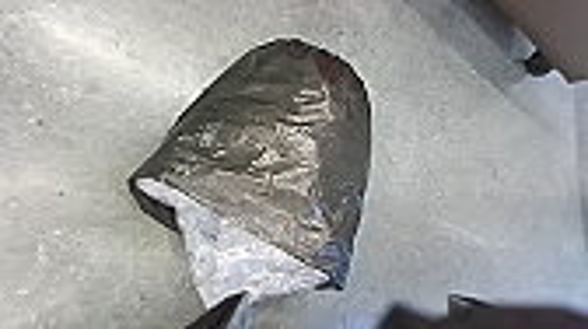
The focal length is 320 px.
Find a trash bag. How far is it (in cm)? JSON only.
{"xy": [250, 180], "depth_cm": 37.2}
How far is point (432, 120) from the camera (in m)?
0.844
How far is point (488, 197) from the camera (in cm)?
95.5
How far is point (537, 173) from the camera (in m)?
1.127
